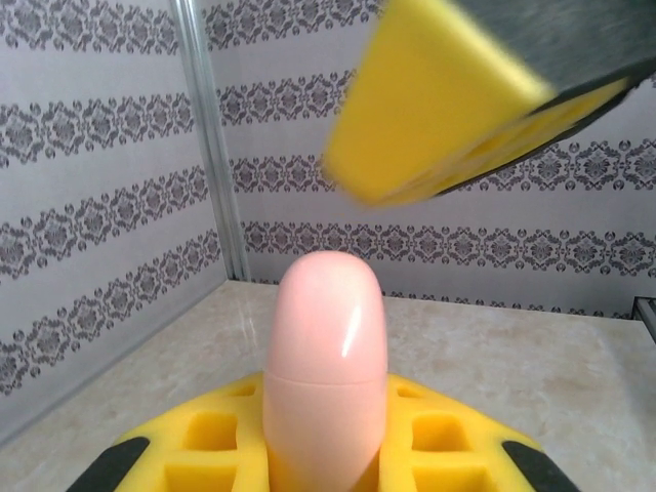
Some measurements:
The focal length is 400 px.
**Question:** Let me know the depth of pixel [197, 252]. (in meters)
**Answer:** The depth is 0.802 m.

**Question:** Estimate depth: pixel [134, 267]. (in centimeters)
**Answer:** I'd say 66.9 cm.

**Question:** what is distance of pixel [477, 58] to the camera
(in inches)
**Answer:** Maybe 2.6 in.

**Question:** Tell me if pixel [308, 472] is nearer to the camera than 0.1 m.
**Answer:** yes

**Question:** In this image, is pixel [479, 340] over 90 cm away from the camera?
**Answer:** no

